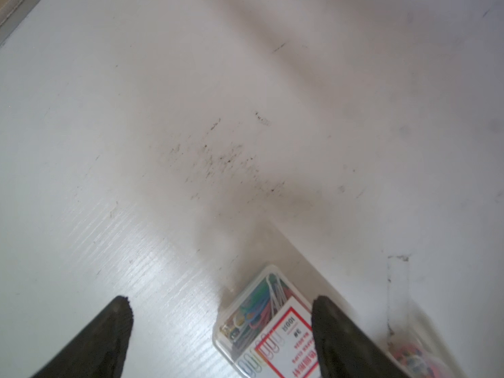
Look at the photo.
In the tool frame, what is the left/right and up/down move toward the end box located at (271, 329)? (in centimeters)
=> right by 2.6, down by 3.3
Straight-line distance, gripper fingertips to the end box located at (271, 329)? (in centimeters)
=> 4.4
